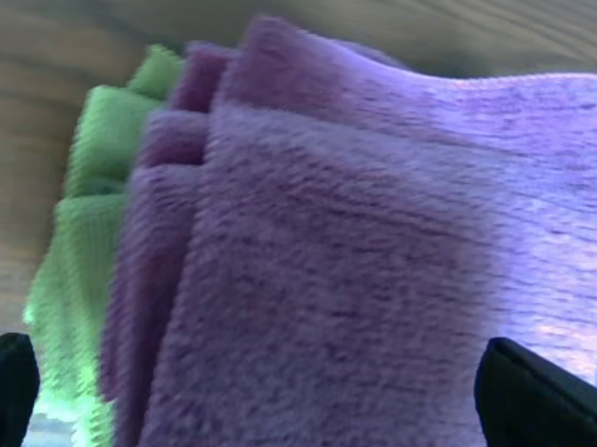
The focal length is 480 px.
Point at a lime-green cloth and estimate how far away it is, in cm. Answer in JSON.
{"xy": [64, 308], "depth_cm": 13.9}
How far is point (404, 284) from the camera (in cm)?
12.7
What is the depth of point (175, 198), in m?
0.117
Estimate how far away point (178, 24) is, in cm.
21.2
